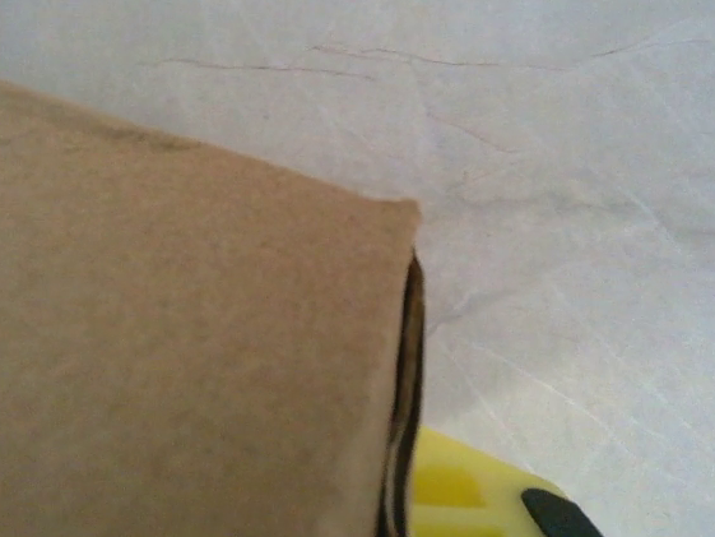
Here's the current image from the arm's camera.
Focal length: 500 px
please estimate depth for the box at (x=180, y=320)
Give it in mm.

107 mm.

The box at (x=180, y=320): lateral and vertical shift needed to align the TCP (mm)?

36 mm to the left, 11 mm up.

